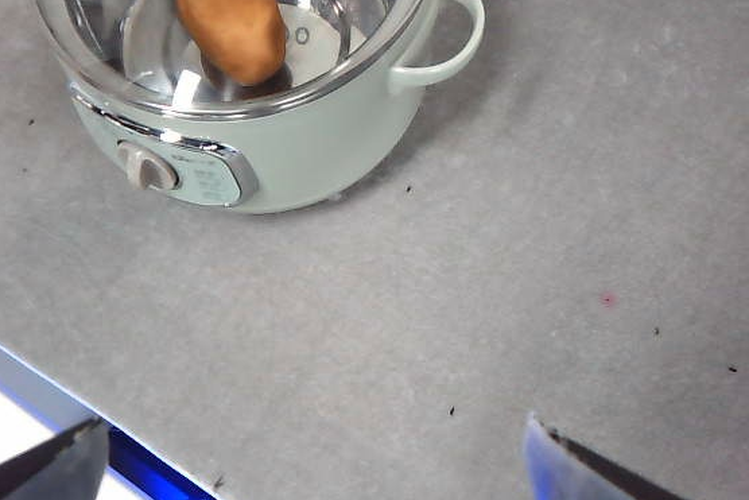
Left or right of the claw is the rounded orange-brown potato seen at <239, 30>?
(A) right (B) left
B
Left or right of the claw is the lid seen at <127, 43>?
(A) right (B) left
B
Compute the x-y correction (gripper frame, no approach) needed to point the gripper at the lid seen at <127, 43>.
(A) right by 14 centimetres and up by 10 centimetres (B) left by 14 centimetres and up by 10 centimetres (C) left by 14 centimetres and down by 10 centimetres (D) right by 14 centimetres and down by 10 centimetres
B
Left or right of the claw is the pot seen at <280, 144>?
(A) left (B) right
A
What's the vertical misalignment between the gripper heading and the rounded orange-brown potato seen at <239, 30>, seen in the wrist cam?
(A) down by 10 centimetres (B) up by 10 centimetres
B
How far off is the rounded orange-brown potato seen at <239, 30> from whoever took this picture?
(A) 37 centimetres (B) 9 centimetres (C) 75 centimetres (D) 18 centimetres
A
